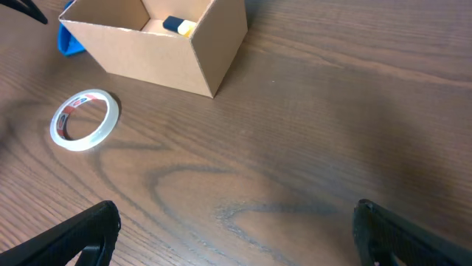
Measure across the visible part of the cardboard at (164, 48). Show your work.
Physical span ≈ 20.7 cm
Endpoints: (86, 48), (237, 48)
Apparent span = 237 − 86 = 151 px
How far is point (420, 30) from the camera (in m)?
0.319
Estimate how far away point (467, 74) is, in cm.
27.8
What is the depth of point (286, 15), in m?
0.374
